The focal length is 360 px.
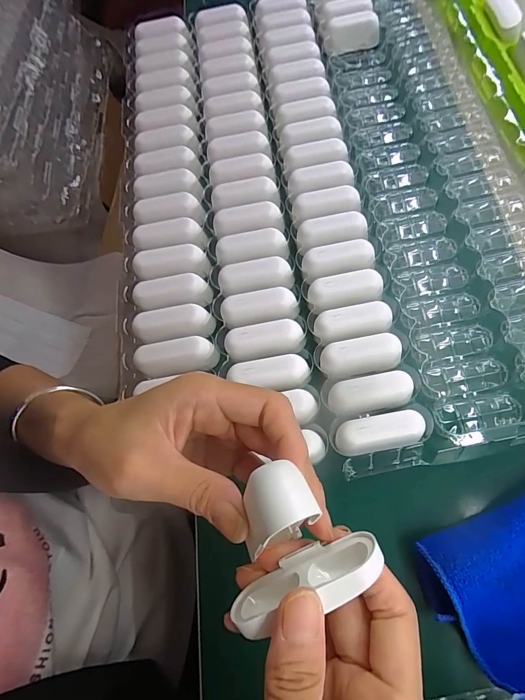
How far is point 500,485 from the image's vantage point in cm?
22.9

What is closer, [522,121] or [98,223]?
[522,121]

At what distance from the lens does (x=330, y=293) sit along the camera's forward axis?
0.293m

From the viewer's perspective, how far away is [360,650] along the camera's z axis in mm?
134

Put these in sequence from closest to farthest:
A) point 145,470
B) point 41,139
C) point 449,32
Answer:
point 145,470
point 449,32
point 41,139

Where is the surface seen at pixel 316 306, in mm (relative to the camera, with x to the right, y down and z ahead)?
(49, -34, 298)

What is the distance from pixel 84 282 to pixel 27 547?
0.706 m

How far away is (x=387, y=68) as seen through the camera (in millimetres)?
417

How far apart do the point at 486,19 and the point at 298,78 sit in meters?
0.221

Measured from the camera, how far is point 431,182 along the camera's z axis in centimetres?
34.7

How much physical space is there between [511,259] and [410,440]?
193mm

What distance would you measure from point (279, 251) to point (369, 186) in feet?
0.394

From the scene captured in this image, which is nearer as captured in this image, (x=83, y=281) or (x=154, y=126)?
(x=154, y=126)

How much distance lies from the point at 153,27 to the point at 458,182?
42.2cm

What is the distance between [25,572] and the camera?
228 millimetres

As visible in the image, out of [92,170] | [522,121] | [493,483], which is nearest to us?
[493,483]

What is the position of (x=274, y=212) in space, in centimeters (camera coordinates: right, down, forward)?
(1.7, -12.4, 34.5)

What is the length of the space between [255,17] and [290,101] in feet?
0.590

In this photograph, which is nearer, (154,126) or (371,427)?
(371,427)

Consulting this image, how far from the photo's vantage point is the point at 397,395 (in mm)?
242

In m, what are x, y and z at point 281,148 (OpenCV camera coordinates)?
(0.026, -0.197, 0.378)

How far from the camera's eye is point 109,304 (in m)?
0.819

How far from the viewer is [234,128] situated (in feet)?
1.301
